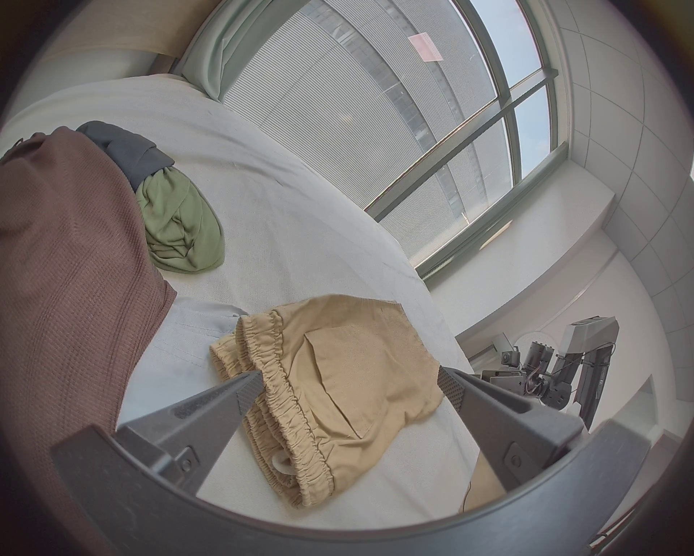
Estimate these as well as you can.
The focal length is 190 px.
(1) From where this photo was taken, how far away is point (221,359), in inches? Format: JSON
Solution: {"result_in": 4.6}
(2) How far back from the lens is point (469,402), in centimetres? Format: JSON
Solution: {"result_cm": 6.1}
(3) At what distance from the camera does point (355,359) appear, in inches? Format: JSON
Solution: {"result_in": 9.5}
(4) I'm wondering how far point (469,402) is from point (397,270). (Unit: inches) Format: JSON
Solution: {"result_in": 33.3}
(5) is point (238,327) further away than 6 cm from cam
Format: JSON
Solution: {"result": true}
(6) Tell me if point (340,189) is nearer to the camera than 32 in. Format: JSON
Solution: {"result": false}
